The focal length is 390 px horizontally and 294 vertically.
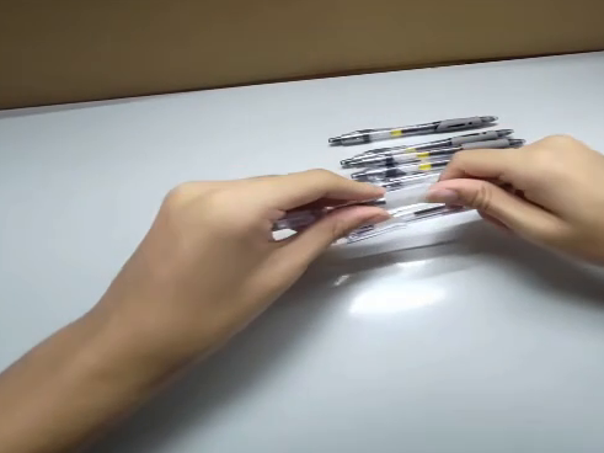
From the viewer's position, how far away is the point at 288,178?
6.58 inches

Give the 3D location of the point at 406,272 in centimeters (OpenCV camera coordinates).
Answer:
(6.2, 3.7, 23.5)

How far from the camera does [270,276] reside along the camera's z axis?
7.12 inches

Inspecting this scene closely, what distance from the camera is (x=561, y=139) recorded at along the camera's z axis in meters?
0.156

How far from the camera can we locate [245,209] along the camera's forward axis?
157 millimetres

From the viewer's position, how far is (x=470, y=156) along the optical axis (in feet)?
0.578

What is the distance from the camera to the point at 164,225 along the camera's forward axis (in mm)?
172

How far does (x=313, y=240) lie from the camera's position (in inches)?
7.52

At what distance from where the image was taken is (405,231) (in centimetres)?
25.1

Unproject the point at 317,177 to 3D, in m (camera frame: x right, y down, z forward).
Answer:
(0.007, -0.028, 0.172)

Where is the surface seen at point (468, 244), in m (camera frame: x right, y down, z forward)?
(0.104, 0.017, 0.237)

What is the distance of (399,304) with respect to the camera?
0.755ft
